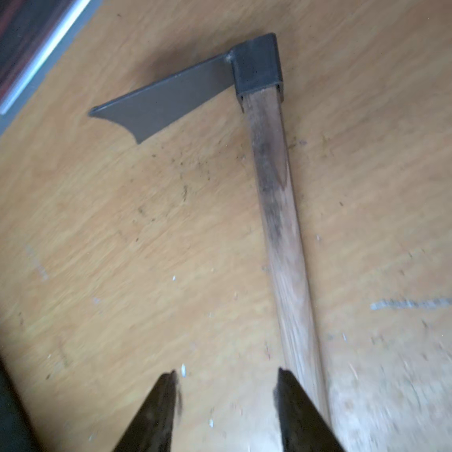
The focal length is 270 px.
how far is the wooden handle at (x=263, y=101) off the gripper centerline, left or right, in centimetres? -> Right by 2.7 cm
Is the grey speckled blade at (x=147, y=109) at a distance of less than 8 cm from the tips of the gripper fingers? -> No
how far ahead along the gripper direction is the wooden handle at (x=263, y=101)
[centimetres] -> Approx. 12.5 cm
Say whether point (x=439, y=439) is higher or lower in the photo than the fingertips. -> Lower
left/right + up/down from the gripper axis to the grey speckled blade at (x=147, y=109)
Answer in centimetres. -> Left by 5.4 cm, up by 7.8 cm
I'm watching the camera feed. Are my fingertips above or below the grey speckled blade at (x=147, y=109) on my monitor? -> Below
